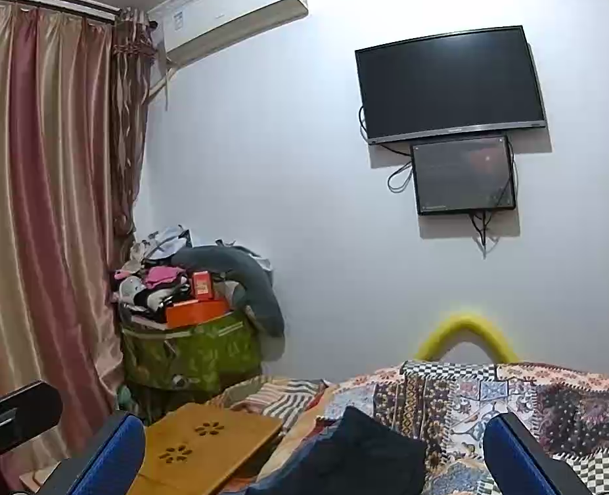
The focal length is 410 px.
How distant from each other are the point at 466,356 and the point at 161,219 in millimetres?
1764

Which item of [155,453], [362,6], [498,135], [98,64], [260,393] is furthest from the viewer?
[98,64]

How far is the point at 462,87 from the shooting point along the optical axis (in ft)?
4.695

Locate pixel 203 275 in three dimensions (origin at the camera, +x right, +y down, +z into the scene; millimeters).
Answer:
(-442, 114, 1742)

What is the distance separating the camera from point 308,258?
73.48 inches

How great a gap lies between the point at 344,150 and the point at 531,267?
0.927 metres

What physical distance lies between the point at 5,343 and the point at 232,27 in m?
1.785

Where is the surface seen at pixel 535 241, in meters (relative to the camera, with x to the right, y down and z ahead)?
(0.903, -0.050, 1.417)

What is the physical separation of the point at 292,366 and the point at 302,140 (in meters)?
1.087

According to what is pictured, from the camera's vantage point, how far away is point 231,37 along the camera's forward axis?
1.935 meters

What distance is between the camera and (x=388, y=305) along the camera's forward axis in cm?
171.4

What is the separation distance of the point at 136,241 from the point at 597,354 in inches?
92.42

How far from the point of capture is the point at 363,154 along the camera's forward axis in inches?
67.26

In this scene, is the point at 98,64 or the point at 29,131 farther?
the point at 98,64

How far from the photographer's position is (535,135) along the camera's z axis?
138.1 centimetres

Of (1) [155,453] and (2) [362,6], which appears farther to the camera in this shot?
(2) [362,6]

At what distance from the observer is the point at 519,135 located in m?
1.409

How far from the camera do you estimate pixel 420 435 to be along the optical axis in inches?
29.50

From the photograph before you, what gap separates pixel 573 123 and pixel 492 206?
0.506 metres

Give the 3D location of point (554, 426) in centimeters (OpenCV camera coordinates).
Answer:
(49.5, 33.5, 63.0)

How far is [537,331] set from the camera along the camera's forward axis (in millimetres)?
1435

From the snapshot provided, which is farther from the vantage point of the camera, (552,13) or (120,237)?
(120,237)

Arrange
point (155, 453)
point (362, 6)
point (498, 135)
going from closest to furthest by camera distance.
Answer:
point (155, 453), point (498, 135), point (362, 6)
